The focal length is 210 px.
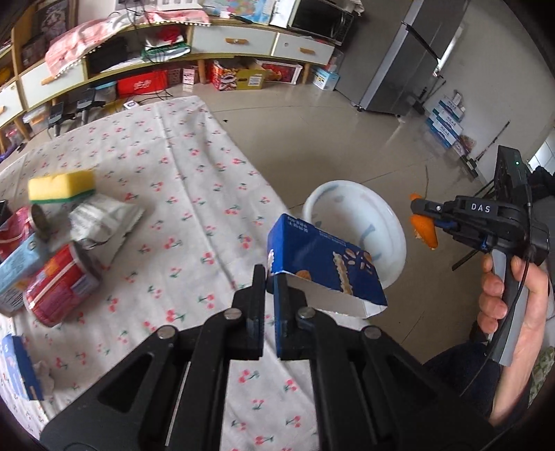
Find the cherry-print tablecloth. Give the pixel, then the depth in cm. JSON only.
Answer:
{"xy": [194, 194], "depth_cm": 24.3}

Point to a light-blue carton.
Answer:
(13,263)

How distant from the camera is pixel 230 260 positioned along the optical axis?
0.21 m

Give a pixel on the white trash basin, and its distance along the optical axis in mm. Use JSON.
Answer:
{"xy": [391, 222], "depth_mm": 331}

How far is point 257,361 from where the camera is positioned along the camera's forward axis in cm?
16.4

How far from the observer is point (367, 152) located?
1.03 metres

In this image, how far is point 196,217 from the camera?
0.23 m

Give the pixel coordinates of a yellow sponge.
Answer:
(60,187)

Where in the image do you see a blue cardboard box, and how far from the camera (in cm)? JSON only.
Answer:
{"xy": [322, 263], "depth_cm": 12.9}

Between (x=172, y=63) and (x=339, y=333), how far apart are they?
128.6cm

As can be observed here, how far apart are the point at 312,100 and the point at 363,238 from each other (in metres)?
1.14

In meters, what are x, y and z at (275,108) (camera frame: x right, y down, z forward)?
(0.034, -0.580, 1.020)

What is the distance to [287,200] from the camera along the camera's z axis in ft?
2.29

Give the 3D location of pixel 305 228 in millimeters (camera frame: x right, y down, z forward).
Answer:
(25, 7, 145)

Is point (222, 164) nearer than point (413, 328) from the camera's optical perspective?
Yes

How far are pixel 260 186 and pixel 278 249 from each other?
166mm

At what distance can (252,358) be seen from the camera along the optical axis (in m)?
0.07

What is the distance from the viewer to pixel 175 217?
0.22m

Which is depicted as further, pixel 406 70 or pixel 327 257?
pixel 406 70

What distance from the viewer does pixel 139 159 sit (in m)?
0.25

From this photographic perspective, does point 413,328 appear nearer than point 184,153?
No

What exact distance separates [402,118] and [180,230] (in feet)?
7.75

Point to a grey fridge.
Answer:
[416, 56]
